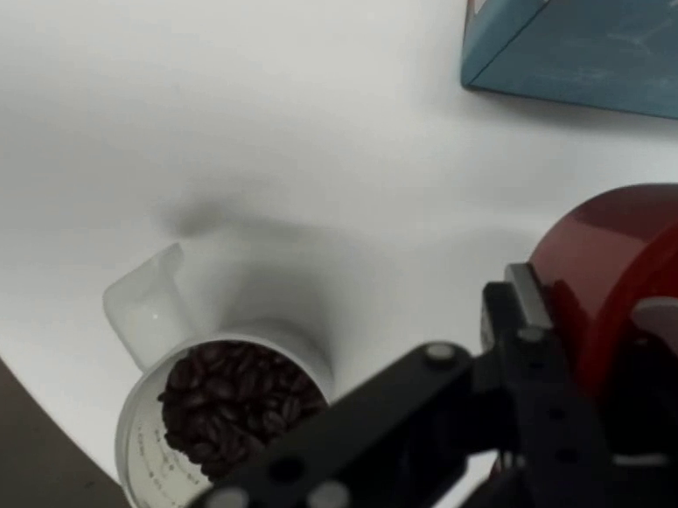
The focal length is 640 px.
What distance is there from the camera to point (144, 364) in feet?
0.85

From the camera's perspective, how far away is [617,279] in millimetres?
115

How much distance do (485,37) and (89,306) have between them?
23.4 cm

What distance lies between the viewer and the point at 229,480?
9.5 cm

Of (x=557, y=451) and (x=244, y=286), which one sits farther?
(x=244, y=286)

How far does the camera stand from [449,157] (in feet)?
1.06

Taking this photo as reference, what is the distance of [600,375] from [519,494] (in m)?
0.04

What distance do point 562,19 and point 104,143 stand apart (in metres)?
0.23

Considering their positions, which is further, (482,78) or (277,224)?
(277,224)

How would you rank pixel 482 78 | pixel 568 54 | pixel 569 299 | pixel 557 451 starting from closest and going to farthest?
pixel 557 451, pixel 569 299, pixel 568 54, pixel 482 78

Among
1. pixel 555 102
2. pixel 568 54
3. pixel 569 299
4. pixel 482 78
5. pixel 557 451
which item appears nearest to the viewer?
pixel 557 451

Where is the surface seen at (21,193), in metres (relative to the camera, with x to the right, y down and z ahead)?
(-0.155, -0.030, 0.339)

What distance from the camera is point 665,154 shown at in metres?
0.32

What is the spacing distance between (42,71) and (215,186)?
0.10m

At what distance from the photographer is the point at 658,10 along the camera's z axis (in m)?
0.16

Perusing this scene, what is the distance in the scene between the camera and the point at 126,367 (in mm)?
346

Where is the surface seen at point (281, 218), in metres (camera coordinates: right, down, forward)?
(-0.029, -0.018, 0.331)

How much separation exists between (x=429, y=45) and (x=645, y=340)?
231mm

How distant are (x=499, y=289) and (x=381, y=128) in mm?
184

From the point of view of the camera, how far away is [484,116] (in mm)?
320

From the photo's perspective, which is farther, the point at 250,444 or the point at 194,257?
the point at 194,257

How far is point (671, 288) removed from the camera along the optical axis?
194 millimetres

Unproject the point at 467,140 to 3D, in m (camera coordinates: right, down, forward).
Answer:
(0.066, -0.058, 0.322)
